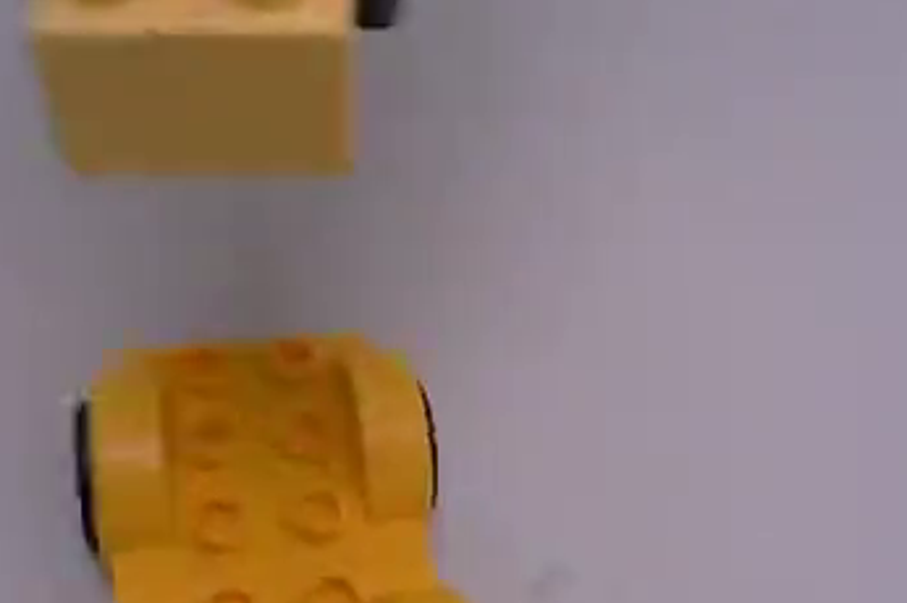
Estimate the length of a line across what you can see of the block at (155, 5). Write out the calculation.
Actual size ≈ 3.2 cm
Edge pixels: (30, 5), (355, 5)
Size in the image = 355 − 30 = 325 px
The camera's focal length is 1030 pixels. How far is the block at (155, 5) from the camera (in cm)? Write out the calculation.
Depth = focal length × actual size ÷ size in the image = 1030 × 3.2 ÷ 325 = 10.1 cm
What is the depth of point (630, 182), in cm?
26.1
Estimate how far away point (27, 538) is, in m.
0.19
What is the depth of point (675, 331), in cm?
23.2
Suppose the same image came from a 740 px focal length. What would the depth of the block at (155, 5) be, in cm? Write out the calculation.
Depth = focal length × actual size ÷ size in the image = 740 × 3.2 ÷ 325 = 7.3 cm
